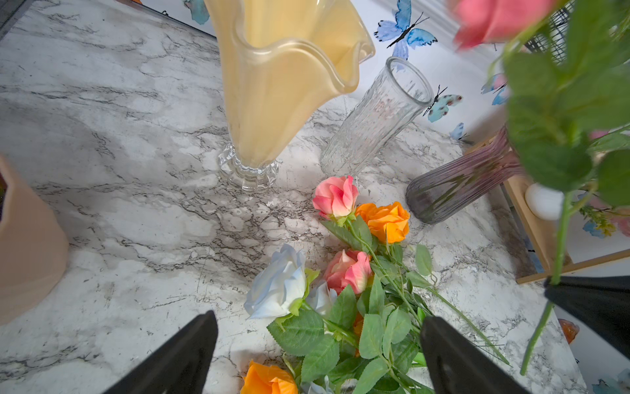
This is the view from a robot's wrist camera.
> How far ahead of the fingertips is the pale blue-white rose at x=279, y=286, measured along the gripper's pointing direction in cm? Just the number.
8.4
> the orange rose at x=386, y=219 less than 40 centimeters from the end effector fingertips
yes
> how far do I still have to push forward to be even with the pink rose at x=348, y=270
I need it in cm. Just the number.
14.6
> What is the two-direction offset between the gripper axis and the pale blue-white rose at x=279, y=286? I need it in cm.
3.5 to the left, 6.7 down
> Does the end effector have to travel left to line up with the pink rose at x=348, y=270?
no
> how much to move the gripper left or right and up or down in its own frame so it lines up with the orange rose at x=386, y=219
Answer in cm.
9.9 to the right, 8.0 down
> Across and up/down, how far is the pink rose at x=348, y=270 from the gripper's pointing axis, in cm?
3.9 to the right, 10.7 down
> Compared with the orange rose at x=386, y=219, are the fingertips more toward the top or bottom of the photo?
bottom
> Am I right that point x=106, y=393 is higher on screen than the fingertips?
no
